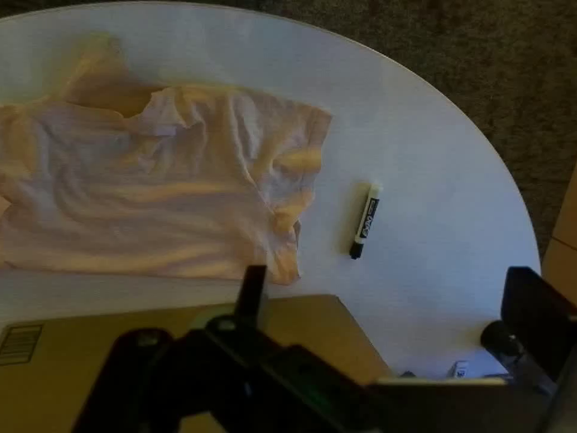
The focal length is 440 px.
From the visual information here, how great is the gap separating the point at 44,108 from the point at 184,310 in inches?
12.40

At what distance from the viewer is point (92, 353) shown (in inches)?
21.25

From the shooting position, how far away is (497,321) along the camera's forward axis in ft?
2.69

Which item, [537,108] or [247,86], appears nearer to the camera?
[247,86]

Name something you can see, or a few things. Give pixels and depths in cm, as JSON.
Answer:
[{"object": "marker", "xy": [362, 222], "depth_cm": 67.0}, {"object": "towel", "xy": [134, 181], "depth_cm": 56.2}, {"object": "desk", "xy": [434, 145], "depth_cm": 65.4}]

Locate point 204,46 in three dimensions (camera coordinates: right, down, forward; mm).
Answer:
(-98, -200, 523)

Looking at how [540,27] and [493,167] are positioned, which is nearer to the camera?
[493,167]

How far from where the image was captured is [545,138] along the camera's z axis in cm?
145.2

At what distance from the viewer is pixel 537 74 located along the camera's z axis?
4.432ft

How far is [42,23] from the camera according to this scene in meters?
0.47

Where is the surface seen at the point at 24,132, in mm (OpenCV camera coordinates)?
(-297, -95, 508)

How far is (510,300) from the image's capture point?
153 millimetres

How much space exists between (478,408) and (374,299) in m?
0.67

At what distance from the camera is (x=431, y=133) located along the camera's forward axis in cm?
64.5

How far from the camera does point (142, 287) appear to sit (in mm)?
621

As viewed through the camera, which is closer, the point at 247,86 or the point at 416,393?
the point at 416,393

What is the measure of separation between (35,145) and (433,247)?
58.4 cm

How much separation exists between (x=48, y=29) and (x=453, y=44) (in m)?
1.10
